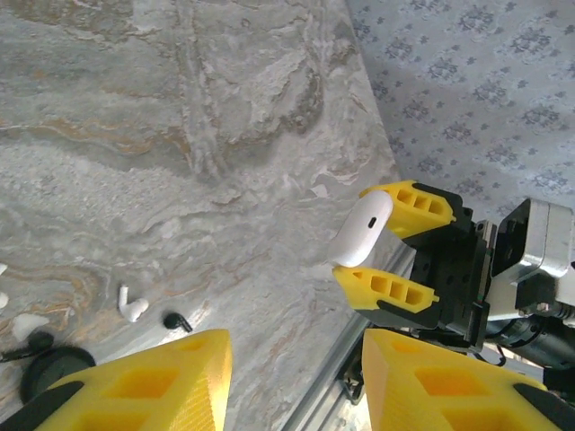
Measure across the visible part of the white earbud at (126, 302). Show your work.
Physical size ≈ 2.4 cm
Endpoints: (118, 297), (141, 313)
Size in pixels = √((141 - 118)² + (313 - 297)²) = 28 px
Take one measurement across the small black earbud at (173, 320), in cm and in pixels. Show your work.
Physical size ≈ 2.6 cm
Endpoints: (163, 319), (189, 323)
Size in pixels = √((189 - 163)² + (323 - 319)²) = 26 px
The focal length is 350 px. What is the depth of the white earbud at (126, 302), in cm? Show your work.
Depth = focal length × physical size / size in pixels = 350 × 2.4 / 28 = 30.0 cm
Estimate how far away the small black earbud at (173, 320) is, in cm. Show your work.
Depth = focal length × physical size / size in pixels = 350 × 2.6 / 26 = 35.0 cm
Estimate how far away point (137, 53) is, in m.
0.32
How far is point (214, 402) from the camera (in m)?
0.08
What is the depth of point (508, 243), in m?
0.21
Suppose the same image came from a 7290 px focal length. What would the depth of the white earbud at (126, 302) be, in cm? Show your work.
Depth = focal length × physical size / size in pixels = 7290 × 2.4 / 28 = 624.9 cm
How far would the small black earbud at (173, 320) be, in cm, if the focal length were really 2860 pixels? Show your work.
Depth = focal length × physical size / size in pixels = 2860 × 2.6 / 26 = 286.0 cm
